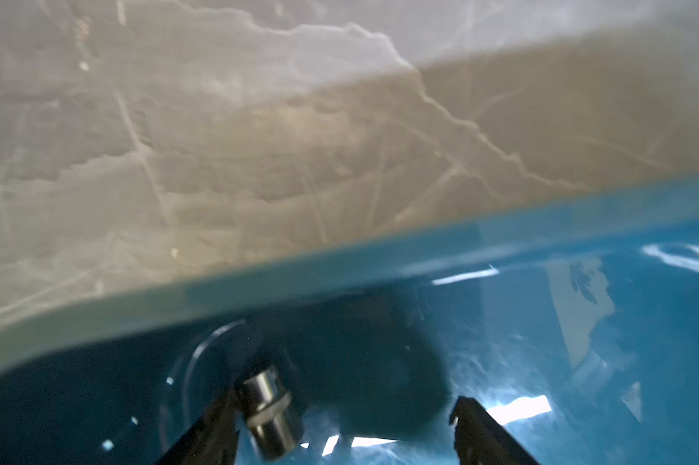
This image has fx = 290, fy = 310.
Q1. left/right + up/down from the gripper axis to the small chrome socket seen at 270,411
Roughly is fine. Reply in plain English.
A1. The offset is 2 centimetres to the left and 0 centimetres up.

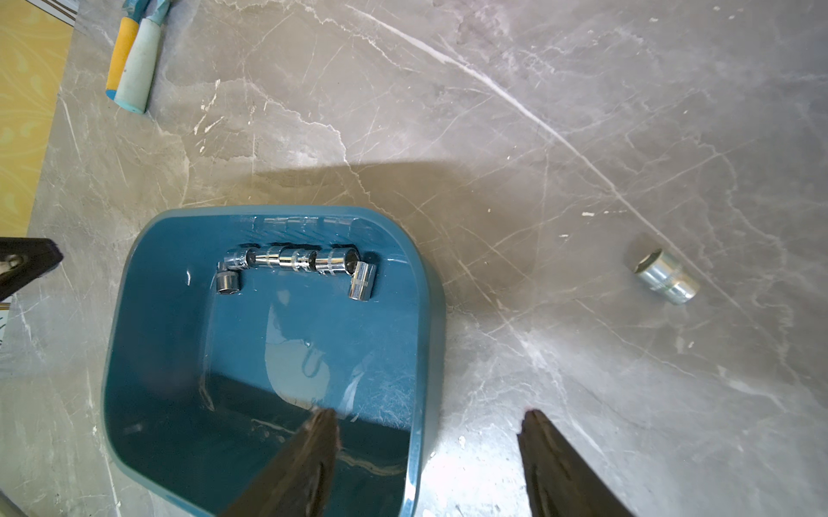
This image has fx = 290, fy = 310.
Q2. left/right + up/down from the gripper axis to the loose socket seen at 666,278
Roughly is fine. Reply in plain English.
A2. The offset is 12 centimetres to the right and 2 centimetres up.

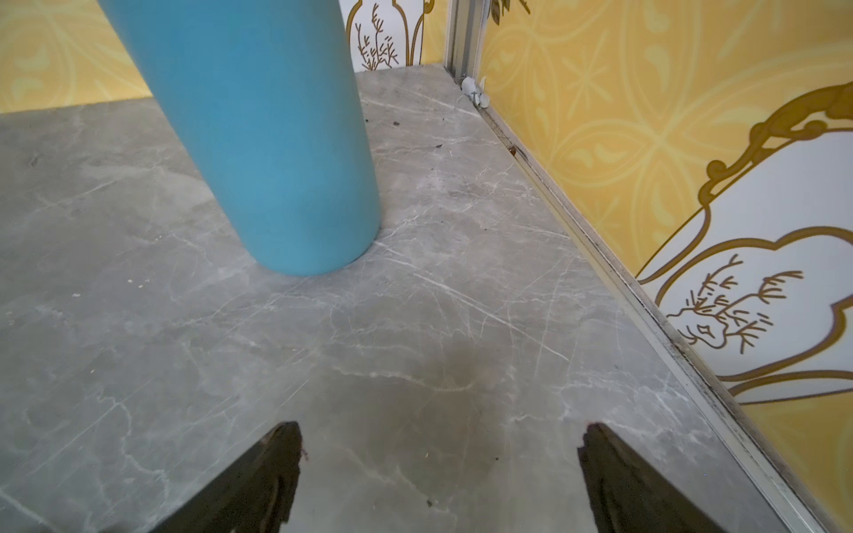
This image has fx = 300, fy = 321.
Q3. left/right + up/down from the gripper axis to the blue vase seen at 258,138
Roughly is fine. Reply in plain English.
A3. The offset is 8 centimetres to the left and 8 centimetres up.

